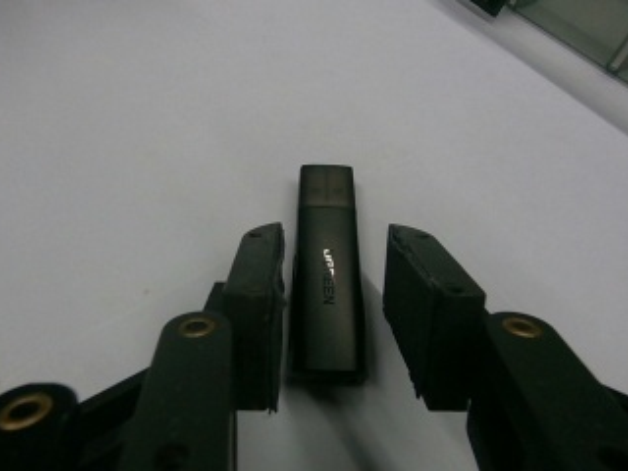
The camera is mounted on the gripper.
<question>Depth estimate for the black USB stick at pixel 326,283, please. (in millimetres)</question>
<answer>The depth is 93 mm.</answer>
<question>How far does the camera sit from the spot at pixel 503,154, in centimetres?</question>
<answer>14.1 cm from the camera.</answer>
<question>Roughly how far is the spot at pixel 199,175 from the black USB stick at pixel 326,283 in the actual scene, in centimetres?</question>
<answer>It's about 6.3 cm.</answer>
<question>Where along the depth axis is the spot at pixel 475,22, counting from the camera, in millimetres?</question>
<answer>I'd estimate 179 mm.</answer>
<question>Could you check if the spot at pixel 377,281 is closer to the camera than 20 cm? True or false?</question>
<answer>true</answer>
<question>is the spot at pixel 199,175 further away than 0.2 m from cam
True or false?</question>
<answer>false</answer>
